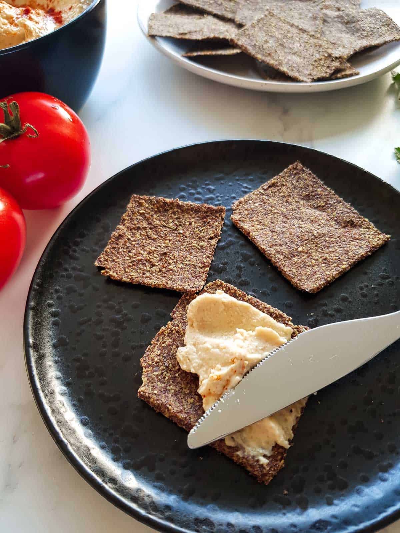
Input: What's the spatial distance between the square cracker at (185, 385) and point (85, 317)? Report lengths in m. A rough figure will do.
Output: 0.05 metres
Input: point (66, 72) or the square cracker at (185, 385) nearer to camera
Output: the square cracker at (185, 385)
Input: How distant is point (349, 383) from point (66, 72)? Report lengths in m. A rough figure will do.
Output: 0.20 metres
Input: Quick one: depth of point (349, 383)? Report lengths in m. A rough figure will do.
Output: 0.29 metres
Input: At what distance from the camera does point (85, 317) appear? Report lengths in m. A rough figure will do.
Output: 0.31 metres
Input: Give me the depth of point (375, 270). Report lengths in m. A rough figure will do.
Output: 0.32 metres
